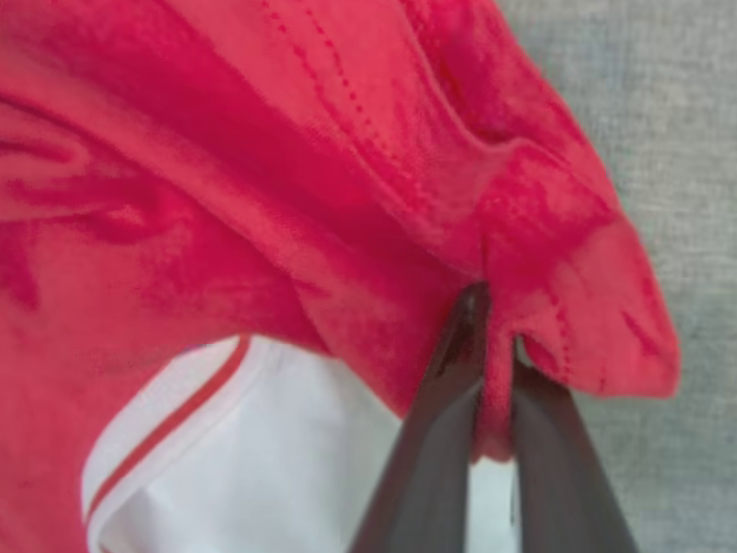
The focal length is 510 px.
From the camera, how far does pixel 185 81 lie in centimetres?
10.2

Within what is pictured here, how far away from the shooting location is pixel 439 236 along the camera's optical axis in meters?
0.092

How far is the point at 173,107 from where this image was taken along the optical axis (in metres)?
0.104

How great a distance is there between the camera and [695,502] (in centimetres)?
10.8

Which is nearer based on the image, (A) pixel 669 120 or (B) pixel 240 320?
(A) pixel 669 120

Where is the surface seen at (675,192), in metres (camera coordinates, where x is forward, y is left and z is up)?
(0.086, -0.057, 0.016)

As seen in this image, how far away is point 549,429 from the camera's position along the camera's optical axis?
0.069 meters

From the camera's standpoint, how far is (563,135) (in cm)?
8.5

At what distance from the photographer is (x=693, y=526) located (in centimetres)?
11.1

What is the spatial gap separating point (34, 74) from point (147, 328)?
5.4 cm

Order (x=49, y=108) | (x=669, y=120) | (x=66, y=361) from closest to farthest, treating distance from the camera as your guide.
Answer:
(x=669, y=120) < (x=49, y=108) < (x=66, y=361)

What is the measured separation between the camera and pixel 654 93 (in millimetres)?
81

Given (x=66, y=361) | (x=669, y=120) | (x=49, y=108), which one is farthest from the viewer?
(x=66, y=361)

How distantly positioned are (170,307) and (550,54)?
3.60 inches

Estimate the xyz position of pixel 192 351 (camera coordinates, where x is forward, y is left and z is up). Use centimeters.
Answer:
(11.9, 3.7, -1.6)

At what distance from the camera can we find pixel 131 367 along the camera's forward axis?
12.3 cm

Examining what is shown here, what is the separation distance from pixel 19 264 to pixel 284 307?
6.2 cm

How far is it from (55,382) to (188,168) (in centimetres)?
6.4

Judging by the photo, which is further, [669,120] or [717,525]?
[717,525]

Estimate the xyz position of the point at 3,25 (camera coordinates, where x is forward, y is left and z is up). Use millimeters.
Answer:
(109, 70, 49)

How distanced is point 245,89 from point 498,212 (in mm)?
51

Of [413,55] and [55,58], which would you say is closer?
[413,55]

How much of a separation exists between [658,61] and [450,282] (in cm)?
5.5
